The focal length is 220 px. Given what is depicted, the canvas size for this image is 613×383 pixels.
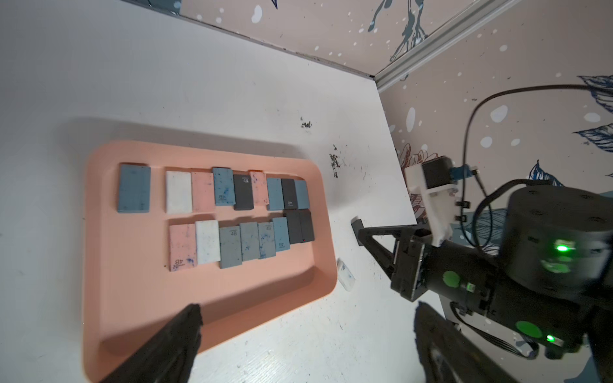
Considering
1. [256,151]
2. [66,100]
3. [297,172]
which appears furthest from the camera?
[297,172]

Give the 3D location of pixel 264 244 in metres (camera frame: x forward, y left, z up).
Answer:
(0.294, 0.056, -0.066)

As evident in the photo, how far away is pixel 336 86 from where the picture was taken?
20.07 inches

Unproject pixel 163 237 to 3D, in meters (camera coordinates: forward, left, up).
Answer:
(0.233, 0.152, -0.045)

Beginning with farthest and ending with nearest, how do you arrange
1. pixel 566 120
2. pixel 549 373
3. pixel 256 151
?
pixel 549 373, pixel 566 120, pixel 256 151

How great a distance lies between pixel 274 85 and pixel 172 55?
0.158 m

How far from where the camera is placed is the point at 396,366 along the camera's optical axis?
43.2cm

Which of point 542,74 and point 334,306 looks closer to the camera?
point 334,306

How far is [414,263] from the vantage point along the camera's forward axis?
22.9 cm

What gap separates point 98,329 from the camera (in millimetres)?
190

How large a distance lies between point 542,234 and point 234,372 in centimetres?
30.8

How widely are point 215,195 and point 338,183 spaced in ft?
0.807

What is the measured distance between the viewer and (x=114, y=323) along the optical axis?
0.197 meters

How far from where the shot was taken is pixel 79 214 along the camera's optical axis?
19.7cm

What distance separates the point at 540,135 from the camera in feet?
1.497

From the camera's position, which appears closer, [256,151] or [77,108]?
[77,108]

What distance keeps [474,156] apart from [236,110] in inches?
22.47

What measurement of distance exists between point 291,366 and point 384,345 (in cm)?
21.9

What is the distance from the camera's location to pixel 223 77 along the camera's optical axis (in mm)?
323

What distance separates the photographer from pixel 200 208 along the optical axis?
255 millimetres

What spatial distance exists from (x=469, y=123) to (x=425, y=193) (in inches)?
17.46

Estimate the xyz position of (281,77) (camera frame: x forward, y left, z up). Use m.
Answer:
(0.402, 0.046, 0.197)
